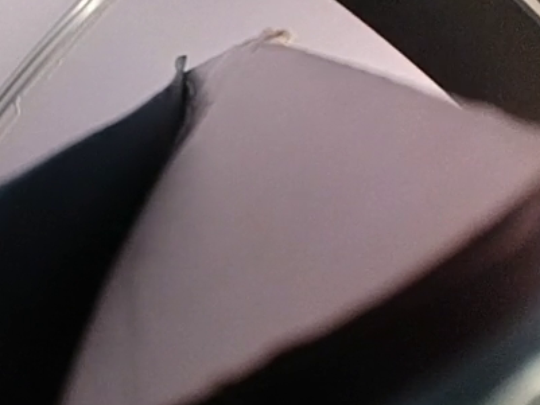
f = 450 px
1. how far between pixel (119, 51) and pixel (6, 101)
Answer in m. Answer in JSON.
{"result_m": 0.252}
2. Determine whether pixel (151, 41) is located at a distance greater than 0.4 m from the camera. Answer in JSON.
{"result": true}
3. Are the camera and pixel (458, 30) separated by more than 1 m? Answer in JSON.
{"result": true}
